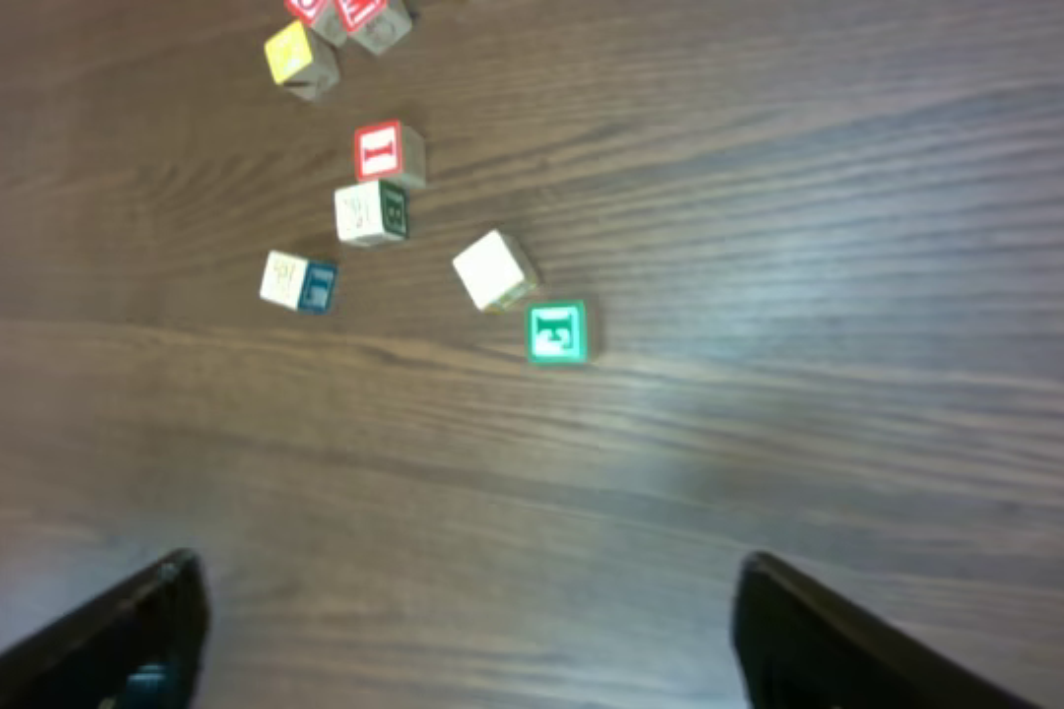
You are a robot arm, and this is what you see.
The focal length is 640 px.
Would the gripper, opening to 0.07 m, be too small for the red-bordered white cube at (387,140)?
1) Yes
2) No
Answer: 2)
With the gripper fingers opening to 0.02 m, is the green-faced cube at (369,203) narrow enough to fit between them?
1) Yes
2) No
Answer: 2)
